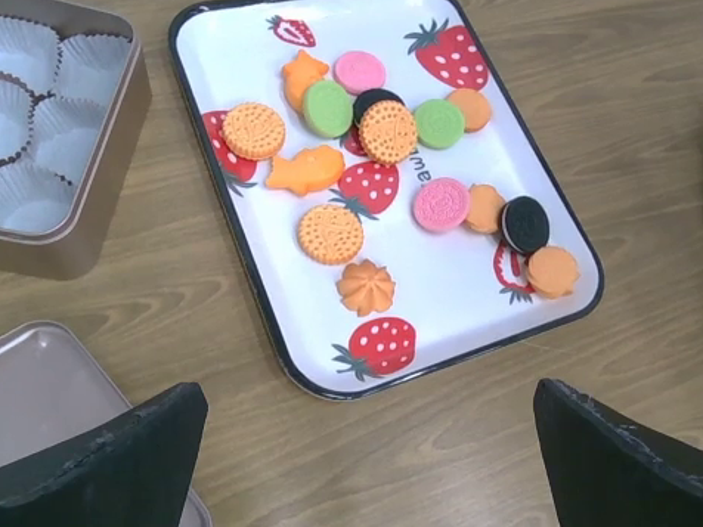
**Question:** Camera's-eye view: which sideways move, right or left, would risk hitting the pink cookie near (x=443, y=204)?
**Answer:** right

**Question:** If a wiper moved rightward across the whole photo, which would it pass later, the orange biscuit near (x=328, y=231) or the pink cookie near (x=443, y=204)?
**Answer:** the pink cookie

